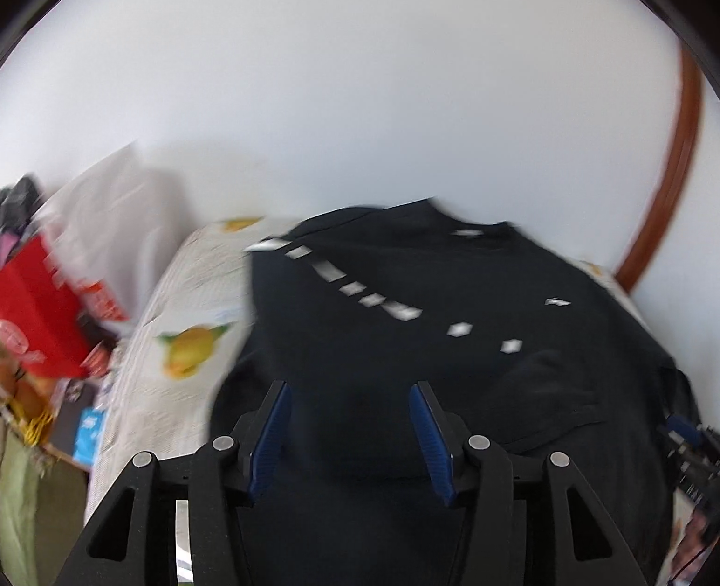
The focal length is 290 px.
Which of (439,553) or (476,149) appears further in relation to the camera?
(476,149)

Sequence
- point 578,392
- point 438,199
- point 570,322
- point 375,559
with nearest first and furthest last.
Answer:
point 375,559, point 578,392, point 570,322, point 438,199

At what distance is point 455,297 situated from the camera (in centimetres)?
34.2

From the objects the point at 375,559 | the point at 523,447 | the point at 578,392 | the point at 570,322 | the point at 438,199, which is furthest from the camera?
the point at 438,199

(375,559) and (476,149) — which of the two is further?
(476,149)

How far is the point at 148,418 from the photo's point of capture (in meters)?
0.183

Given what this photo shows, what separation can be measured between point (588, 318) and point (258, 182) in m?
0.567

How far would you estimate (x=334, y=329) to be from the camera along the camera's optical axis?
10.66 inches

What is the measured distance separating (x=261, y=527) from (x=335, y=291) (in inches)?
9.28

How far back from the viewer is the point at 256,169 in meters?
0.386

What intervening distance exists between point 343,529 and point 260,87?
19.00 inches

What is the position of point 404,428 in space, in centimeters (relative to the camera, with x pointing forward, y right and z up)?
(21.4, 3.7, -10.9)

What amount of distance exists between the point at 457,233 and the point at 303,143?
0.272m

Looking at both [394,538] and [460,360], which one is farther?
[460,360]

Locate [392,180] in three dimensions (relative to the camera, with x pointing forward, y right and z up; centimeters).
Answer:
(41.1, 4.9, 17.0)

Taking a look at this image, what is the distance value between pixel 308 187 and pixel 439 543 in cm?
45.4

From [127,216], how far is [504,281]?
559 millimetres

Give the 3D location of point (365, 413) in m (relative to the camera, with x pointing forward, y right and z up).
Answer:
(0.220, 0.005, -0.098)

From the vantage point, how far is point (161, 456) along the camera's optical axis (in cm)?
16.3

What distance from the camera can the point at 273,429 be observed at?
0.084 metres

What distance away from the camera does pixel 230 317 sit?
0.913 feet

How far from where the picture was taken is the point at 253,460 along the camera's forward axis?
0.215ft

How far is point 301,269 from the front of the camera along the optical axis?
12.50 inches
